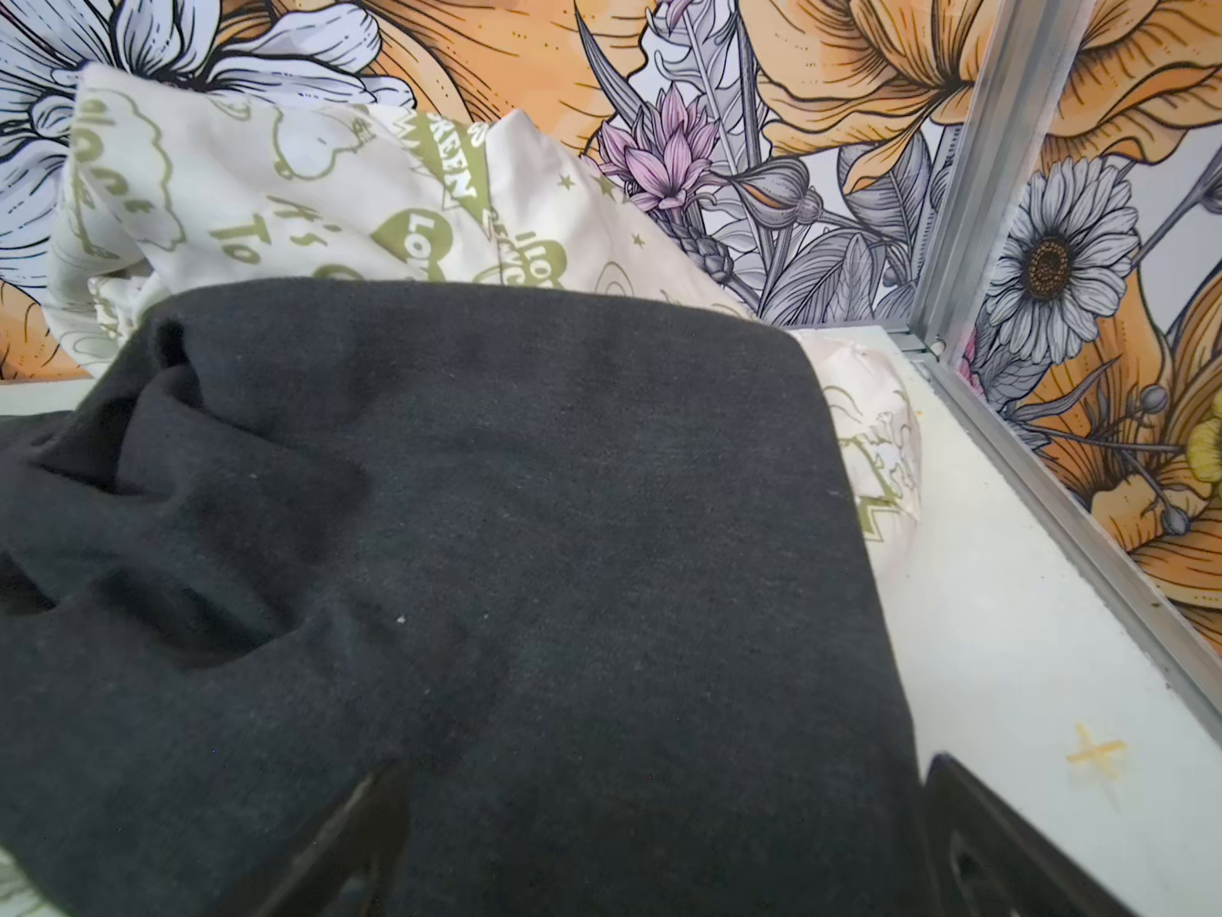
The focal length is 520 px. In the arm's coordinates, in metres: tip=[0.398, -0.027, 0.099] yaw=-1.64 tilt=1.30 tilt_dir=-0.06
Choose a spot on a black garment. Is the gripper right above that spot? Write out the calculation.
Black garment: at (459, 528)
Where the gripper would land: (662, 837)
Offset right in the picture ≈ -0.056 m
Offset up in the picture ≈ 0.064 m
Picture right, in the arm's axes = (cos(yaw), sin(yaw)) = (cos(-1.64), sin(-1.64)) = (-0.069, -0.998)
Picture up, in the arm's axes = (-sin(yaw), cos(yaw)) = (0.998, -0.069)
Move = offset right · picture right + offset up · picture up = -0.056 · (-0.069, -0.998) + 0.064 · (0.998, -0.069) = (0.068, 0.051) m
Target = tip + move = (0.398, -0.027) + (0.068, 0.051) = (0.466, 0.024) m
Distance to move = √(0.068² + 0.051²) = 0.085 m
Lined up (within 0.02 m)? 0.085 ≥ 0.02, so no
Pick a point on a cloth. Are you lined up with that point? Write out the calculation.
Cloth: at (212, 190)
Where the gripper would land: (662, 837)
Offset right in the picture ≈ -0.115 m
Offset up in the picture ≈ 0.116 m
Picture right, in the arm's axes = (cos(yaw), sin(yaw)) = (cos(-1.64), sin(-1.64)) = (-0.069, -0.998)
Picture up, in the arm's axes = (-sin(yaw), cos(yaw)) = (0.998, -0.069)
Move = offset right · picture right + offset up · picture up = -0.115 · (-0.069, -0.998) + 0.116 · (0.998, -0.069) = (0.124, 0.107) m
Target = tip + move = (0.398, -0.027) + (0.124, 0.107) = (0.522, 0.080) m
Distance to move = √(0.124² + 0.107²) = 0.164 m
Lined up (within 0.02 m)? 0.164 ≥ 0.02, so no
